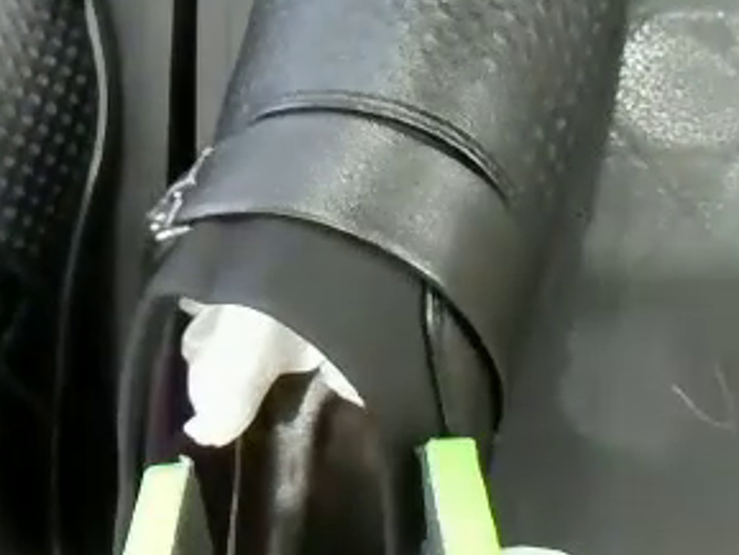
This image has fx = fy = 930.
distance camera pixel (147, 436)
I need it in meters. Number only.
0.184
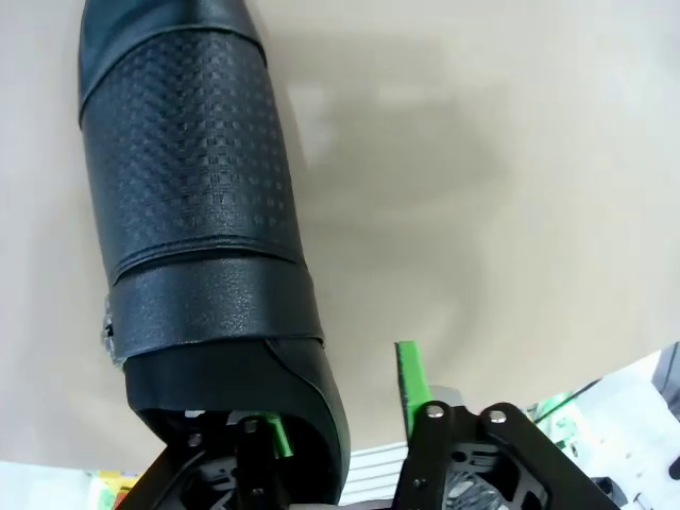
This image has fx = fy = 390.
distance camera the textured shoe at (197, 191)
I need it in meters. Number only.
0.105
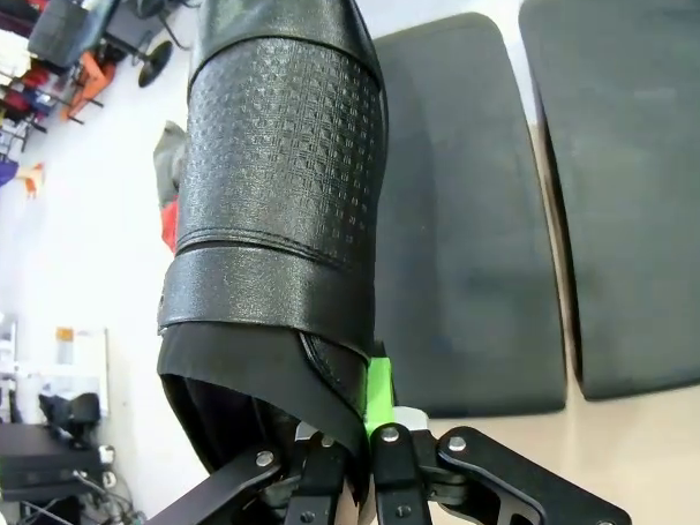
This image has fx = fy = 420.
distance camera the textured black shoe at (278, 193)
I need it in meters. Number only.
0.111
